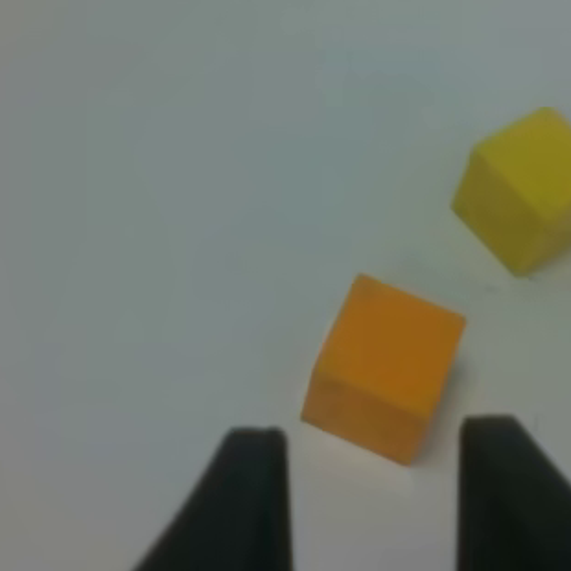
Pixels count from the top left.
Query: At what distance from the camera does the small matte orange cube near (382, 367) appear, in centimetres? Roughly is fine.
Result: Maybe 36 cm.
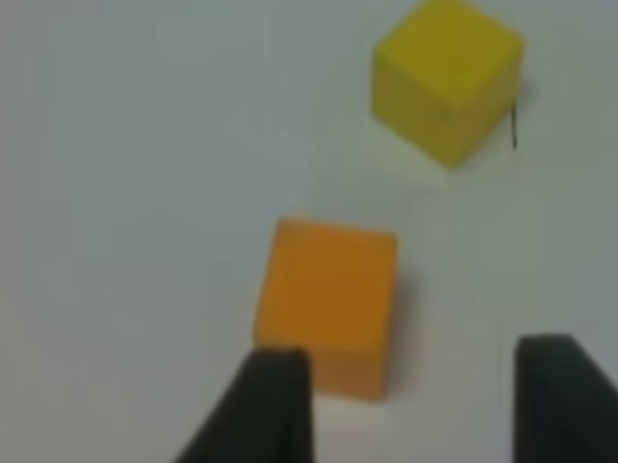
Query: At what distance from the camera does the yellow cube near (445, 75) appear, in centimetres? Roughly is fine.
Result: Maybe 41 cm.
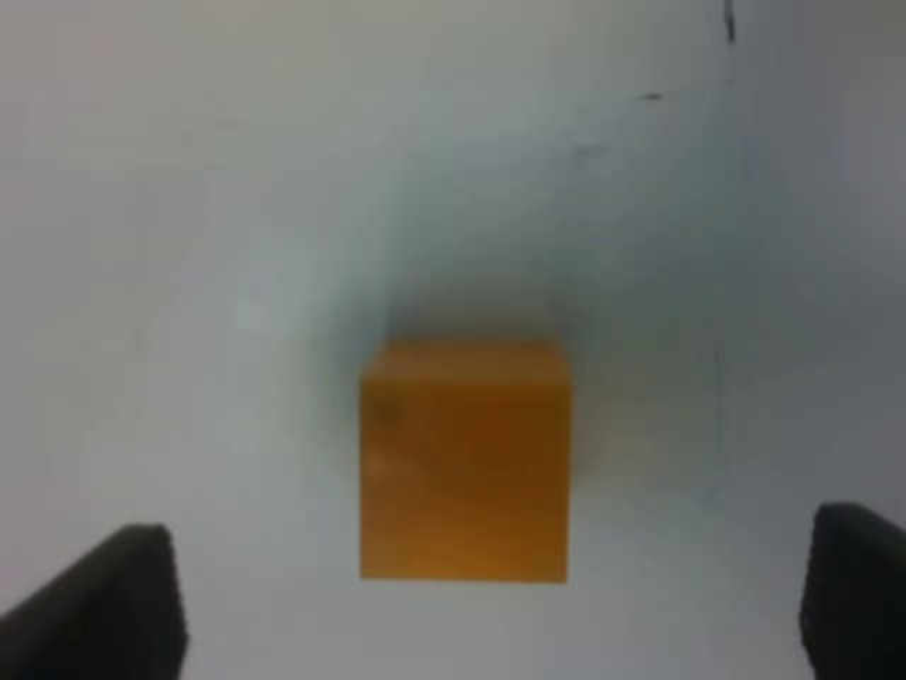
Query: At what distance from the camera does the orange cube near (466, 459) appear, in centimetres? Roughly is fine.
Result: Maybe 16 cm.
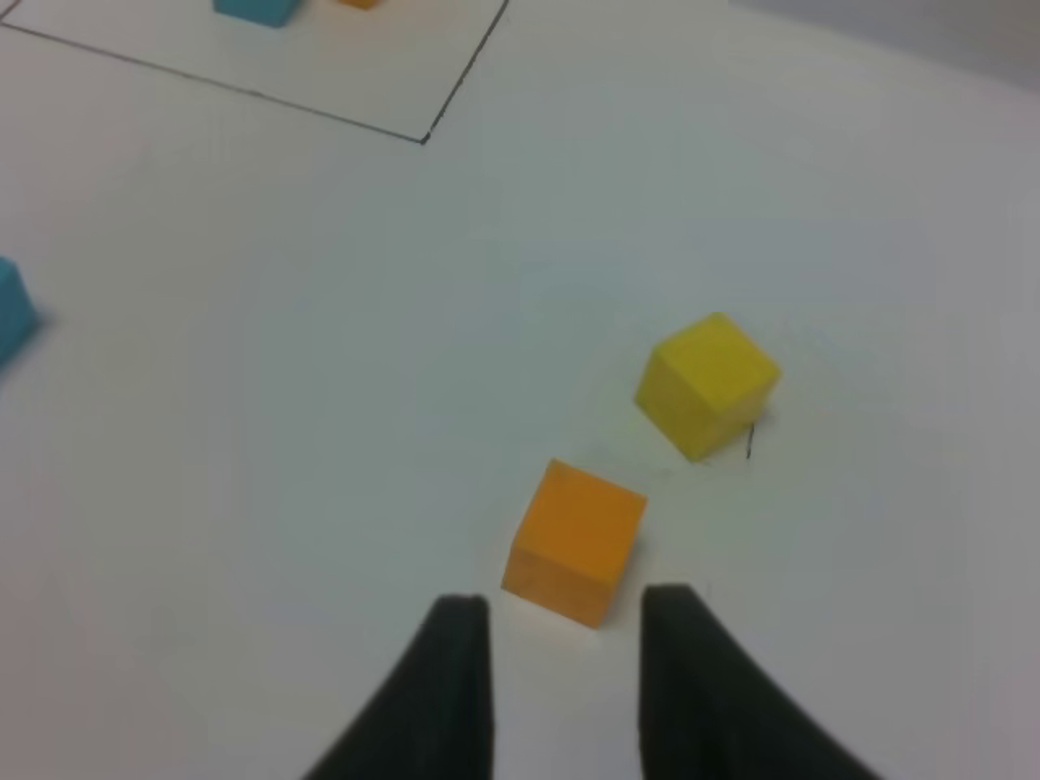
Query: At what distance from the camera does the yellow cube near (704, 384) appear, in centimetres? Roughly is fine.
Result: Maybe 41 cm.
